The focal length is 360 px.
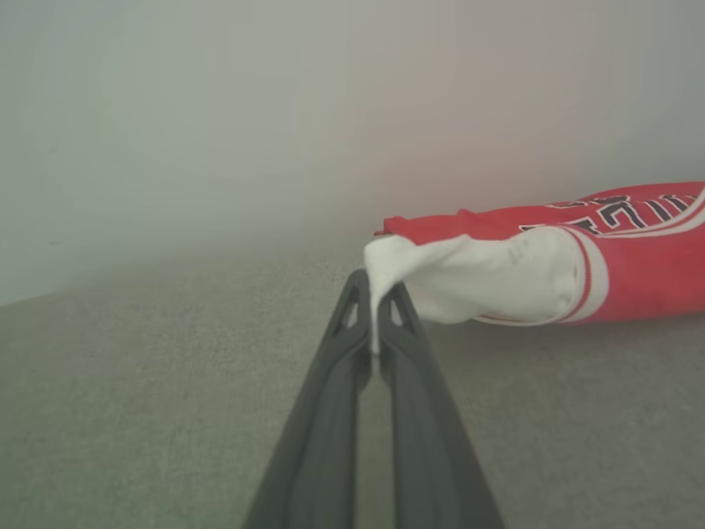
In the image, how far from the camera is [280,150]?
403 millimetres

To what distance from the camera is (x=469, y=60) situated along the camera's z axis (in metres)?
0.35

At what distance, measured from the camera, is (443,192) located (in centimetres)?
44.5

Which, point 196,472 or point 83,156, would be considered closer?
point 196,472

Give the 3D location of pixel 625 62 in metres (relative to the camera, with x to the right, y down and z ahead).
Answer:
(0.300, -0.224, 0.353)

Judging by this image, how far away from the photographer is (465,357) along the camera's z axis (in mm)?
207

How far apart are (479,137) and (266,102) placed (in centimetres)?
23.5

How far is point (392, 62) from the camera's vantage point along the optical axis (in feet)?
1.15

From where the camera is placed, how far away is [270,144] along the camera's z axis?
39.8cm

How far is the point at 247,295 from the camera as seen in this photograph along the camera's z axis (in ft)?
0.90

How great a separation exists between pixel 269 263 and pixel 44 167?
0.957ft

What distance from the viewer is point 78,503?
17.3cm

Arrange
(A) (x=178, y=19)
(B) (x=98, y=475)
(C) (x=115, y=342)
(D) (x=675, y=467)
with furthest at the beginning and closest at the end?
(A) (x=178, y=19)
(C) (x=115, y=342)
(B) (x=98, y=475)
(D) (x=675, y=467)

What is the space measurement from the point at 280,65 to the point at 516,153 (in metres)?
0.28

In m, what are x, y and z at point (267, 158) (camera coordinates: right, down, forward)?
(-0.093, -0.118, 0.408)

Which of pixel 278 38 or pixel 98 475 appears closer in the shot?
pixel 98 475

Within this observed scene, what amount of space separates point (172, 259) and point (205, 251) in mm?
44

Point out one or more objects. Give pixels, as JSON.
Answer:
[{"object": "garment", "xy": [665, 271]}]
